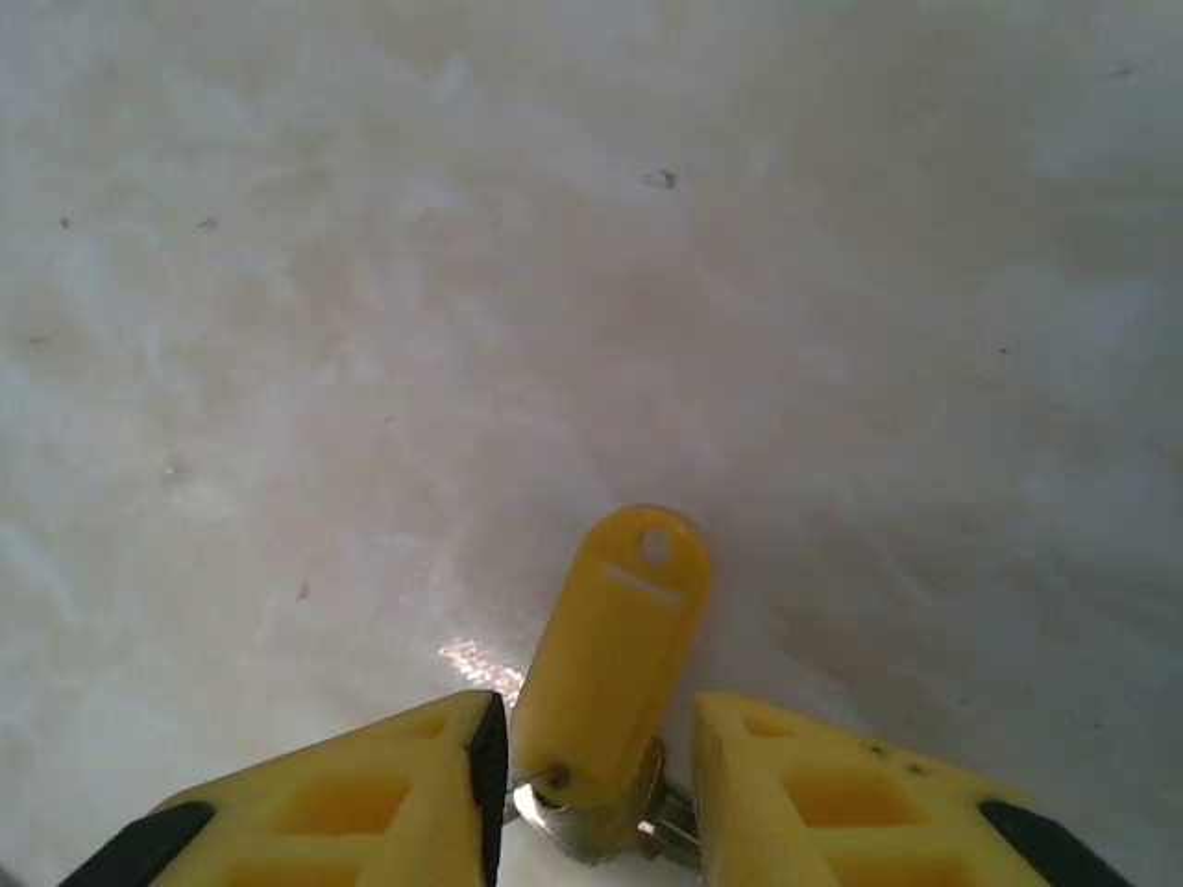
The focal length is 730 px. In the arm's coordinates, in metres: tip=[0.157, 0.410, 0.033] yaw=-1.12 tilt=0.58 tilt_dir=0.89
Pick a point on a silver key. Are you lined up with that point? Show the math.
Silver key: at (651, 817)
Going straight down, the gripper lands at: (626, 692)
Offset right in the picture ~ 0.002 m
Offset up in the picture ~ -0.020 m
Picture right, in the arm's axes = (cos(yaw), sin(yaw)) = (cos(-1.12), sin(-1.12)) = (0.436, -0.900)
Picture up, in the arm's axes = (-sin(yaw), cos(yaw)) = (0.900, 0.436)
Move = offset right * picture right + offset up * picture up = 0.002 * (0.436, -0.900) + (-0.020) * (0.900, 0.436) = (-0.017, -0.011) m
Goal = tip + move = (0.157, 0.410) + (-0.017, -0.011) = (0.140, 0.399) m
Distance to move = sqrt((-0.017)**2 + (-0.011)**2) = 0.02025 m
Lined up (within 0.02 m)? 0.02025 >= 0.02, so no
